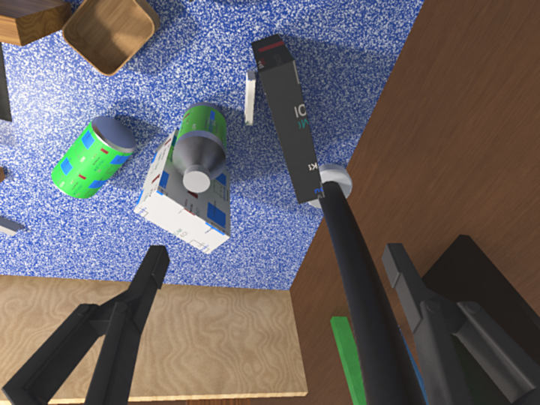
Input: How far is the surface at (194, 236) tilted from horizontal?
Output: approximately 0 deg
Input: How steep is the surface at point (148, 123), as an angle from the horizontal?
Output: approximately 0 deg
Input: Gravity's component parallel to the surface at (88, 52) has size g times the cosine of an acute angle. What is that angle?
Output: approximately 0 deg
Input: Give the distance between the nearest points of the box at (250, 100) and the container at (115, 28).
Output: approximately 12.1 centimetres
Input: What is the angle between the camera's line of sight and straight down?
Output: approximately 40 deg
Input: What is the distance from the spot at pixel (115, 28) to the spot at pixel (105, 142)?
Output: approximately 14.2 centimetres
